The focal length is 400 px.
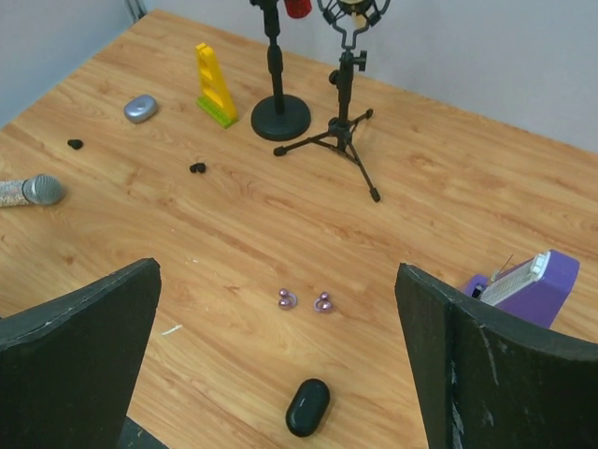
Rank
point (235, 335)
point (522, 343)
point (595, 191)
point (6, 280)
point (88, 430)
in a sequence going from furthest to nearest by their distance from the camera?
point (595, 191)
point (6, 280)
point (235, 335)
point (88, 430)
point (522, 343)

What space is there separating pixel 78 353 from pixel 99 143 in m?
0.737

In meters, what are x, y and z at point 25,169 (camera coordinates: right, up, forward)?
(-0.493, 0.098, 0.707)

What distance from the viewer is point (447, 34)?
2.141 ft

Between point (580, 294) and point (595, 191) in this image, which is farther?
point (595, 191)

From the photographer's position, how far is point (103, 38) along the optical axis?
0.940 meters

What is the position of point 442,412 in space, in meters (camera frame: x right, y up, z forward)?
(0.037, -0.048, 0.103)

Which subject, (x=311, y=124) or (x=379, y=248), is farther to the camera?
(x=311, y=124)

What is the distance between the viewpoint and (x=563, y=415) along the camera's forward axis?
5.9 cm

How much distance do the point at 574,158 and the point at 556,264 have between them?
411mm

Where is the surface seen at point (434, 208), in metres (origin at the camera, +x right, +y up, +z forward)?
(0.211, 0.026, 0.628)

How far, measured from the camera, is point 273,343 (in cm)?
52.8

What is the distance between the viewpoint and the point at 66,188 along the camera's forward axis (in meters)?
0.681

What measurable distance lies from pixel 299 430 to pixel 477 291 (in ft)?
0.882

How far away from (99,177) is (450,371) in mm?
718

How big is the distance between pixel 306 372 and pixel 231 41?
0.714 meters

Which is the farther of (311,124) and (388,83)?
(388,83)

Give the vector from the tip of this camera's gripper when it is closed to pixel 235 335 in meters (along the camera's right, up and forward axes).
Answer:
(-0.076, -0.131, 0.387)

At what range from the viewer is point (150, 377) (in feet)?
1.676

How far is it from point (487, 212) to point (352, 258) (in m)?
0.224

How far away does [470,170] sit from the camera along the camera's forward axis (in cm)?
66.3

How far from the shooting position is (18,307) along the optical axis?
569 millimetres

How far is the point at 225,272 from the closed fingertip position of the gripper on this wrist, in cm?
45.1

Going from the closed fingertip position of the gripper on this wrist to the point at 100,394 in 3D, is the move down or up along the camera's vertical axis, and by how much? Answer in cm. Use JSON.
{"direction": "down", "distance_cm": 2.7}

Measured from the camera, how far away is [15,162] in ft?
2.353

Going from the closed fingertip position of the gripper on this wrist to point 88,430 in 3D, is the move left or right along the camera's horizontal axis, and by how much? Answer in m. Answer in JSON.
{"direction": "left", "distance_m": 0.044}

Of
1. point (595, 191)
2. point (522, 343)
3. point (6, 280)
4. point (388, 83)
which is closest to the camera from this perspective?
point (522, 343)
